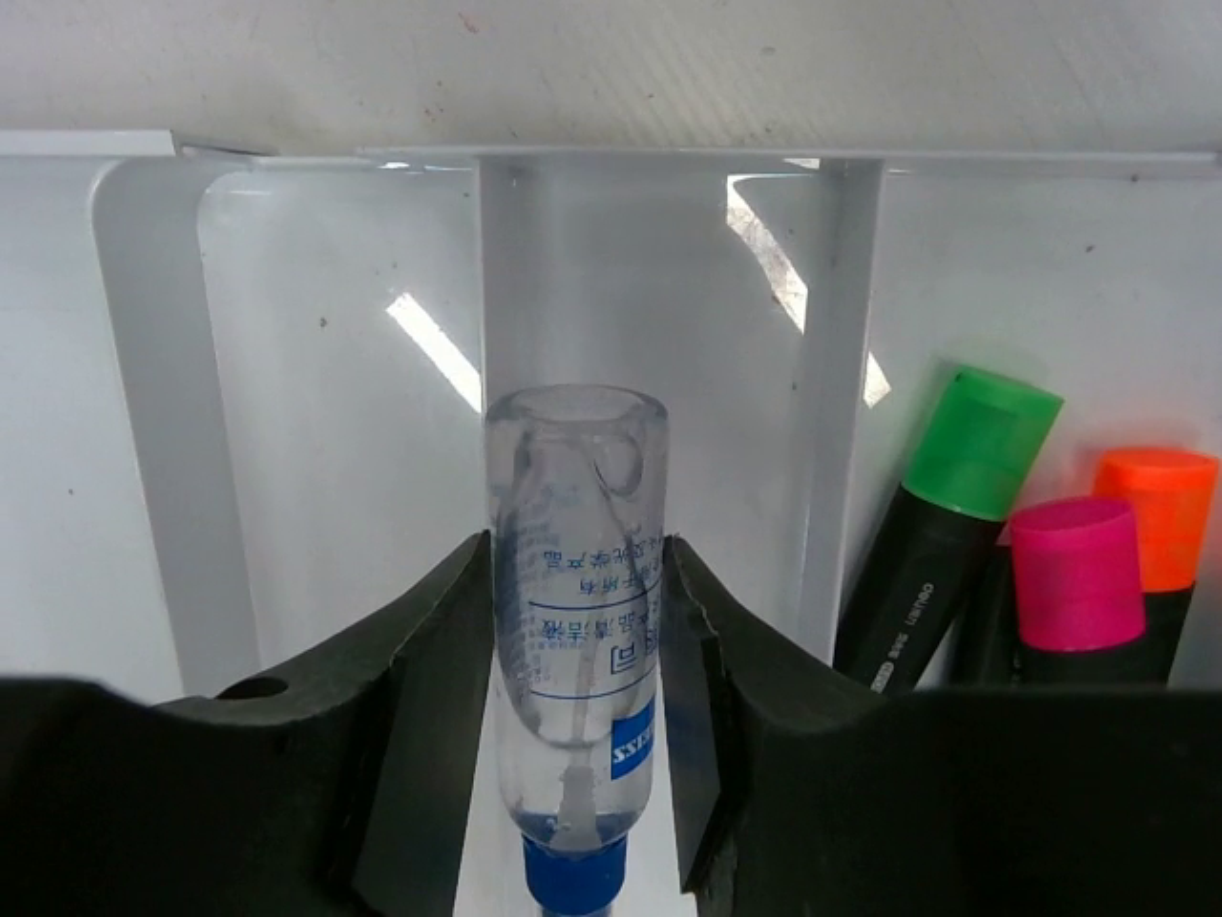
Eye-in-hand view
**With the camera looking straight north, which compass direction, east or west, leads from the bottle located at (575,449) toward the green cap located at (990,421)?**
east

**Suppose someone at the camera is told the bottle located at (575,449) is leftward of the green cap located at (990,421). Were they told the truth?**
yes

